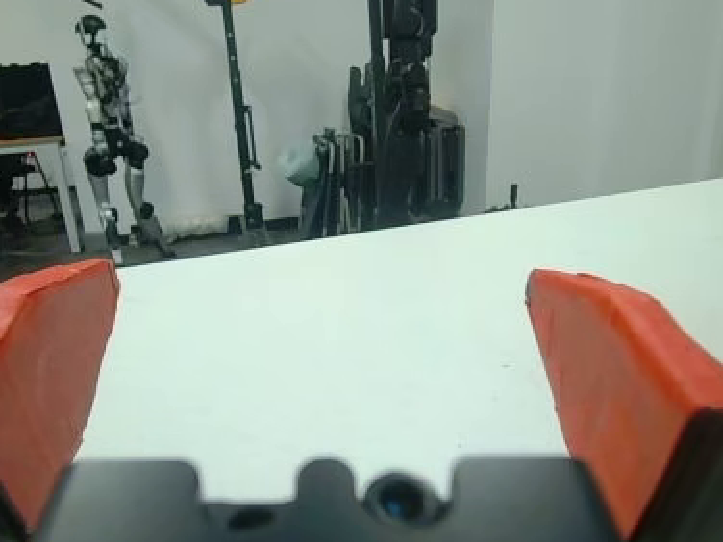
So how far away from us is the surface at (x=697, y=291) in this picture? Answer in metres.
0.519 metres
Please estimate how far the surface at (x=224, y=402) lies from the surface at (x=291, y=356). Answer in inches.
2.9 inches
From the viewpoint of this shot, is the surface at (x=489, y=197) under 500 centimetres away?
yes
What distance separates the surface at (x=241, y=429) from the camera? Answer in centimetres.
31.8 centimetres
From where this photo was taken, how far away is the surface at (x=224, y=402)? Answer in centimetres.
34.6 centimetres
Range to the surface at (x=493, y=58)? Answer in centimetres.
260.4 centimetres
